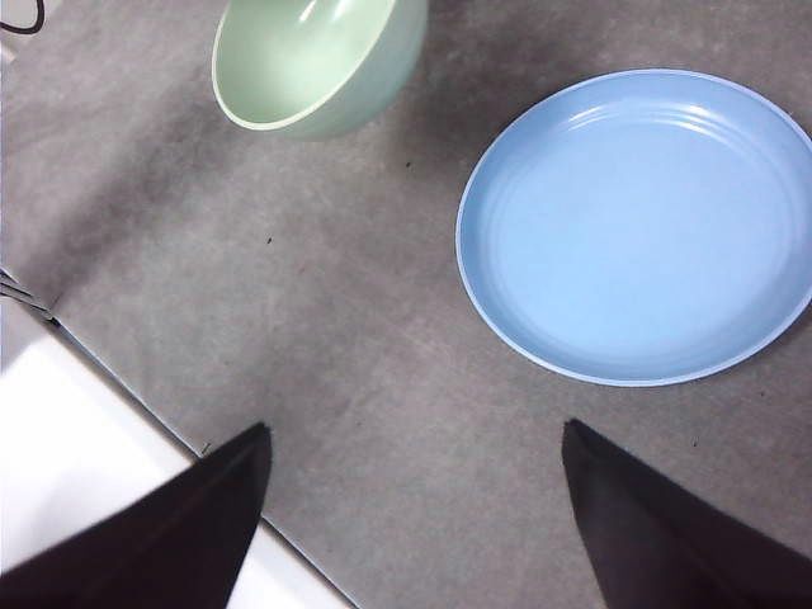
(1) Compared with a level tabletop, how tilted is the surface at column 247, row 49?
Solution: 54°
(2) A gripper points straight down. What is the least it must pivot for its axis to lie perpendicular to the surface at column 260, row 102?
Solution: 51°
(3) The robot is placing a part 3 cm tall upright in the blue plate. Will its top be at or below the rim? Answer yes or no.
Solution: no
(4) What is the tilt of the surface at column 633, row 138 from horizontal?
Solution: 1°
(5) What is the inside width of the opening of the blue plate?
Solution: 19 cm
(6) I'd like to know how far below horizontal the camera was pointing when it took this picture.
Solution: 60°
